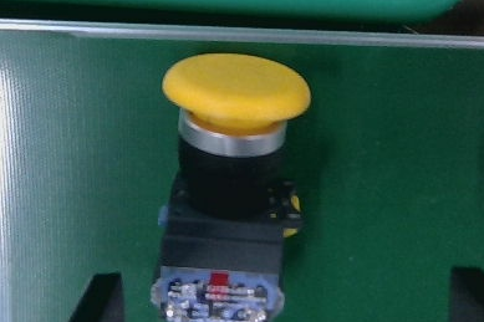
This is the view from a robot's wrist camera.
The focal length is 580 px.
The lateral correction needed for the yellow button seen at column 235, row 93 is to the left.
